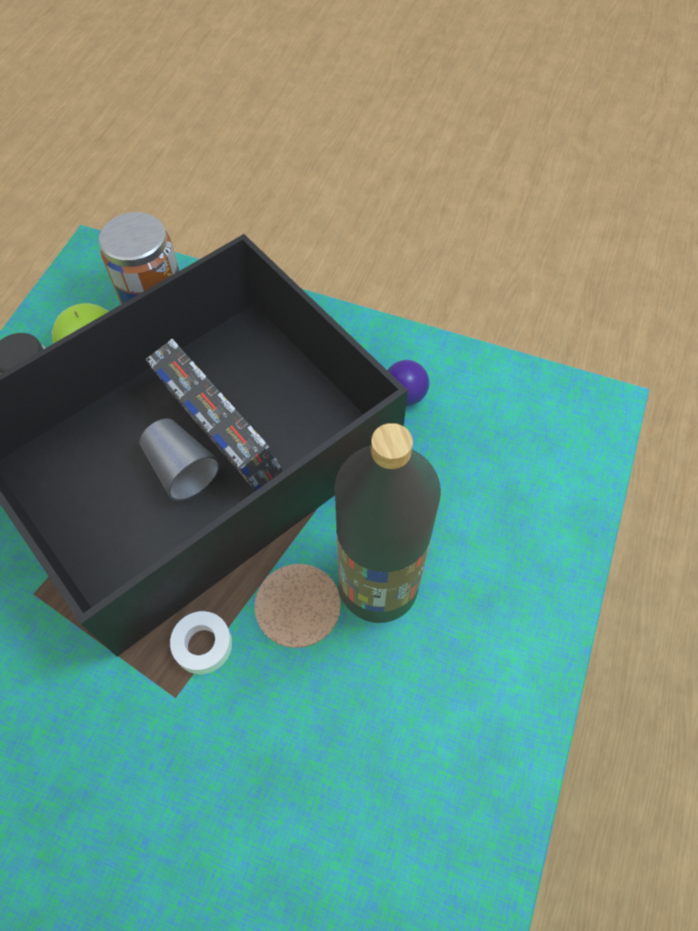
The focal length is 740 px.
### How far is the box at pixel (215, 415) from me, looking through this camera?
About 81.3 centimetres from the camera.

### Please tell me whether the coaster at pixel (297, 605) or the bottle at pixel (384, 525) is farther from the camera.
The coaster is further away.

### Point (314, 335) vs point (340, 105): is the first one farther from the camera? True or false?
False

